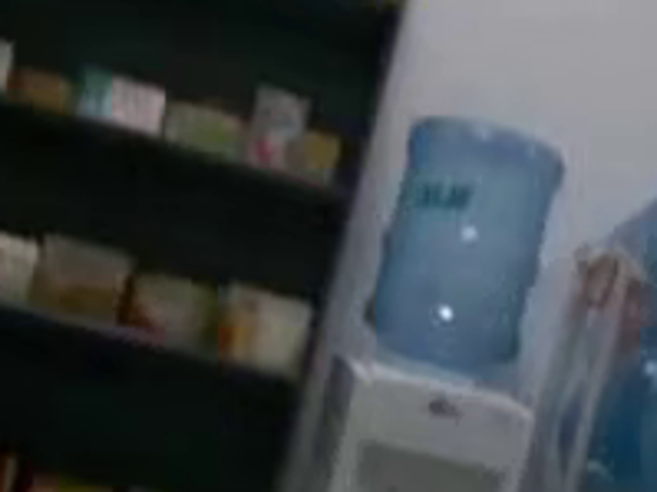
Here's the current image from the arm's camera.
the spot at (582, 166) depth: 6.8 ft
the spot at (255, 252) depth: 6.7 ft
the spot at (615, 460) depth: 5.7 ft
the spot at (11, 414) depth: 6.4 ft
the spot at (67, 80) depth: 6.4 ft
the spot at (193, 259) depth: 6.7 ft
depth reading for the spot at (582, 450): 5.7 ft
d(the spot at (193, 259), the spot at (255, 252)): 0.4 ft
